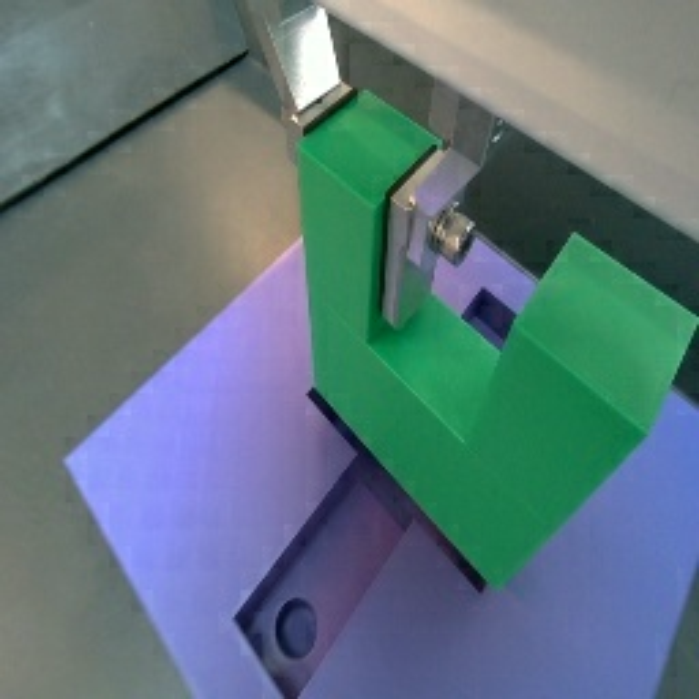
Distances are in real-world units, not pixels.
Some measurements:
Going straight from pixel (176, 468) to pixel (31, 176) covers 28.0 centimeters.
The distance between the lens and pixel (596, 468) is 9.8 centimeters.
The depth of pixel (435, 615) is 17.2 centimeters.
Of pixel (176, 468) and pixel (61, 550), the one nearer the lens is pixel (176, 468).
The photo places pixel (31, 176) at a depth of 35.1 centimeters.
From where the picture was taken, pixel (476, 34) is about 6.9 centimeters away.
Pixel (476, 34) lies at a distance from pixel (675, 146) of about 3.2 centimeters.
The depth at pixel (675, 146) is 5.7 centimeters.
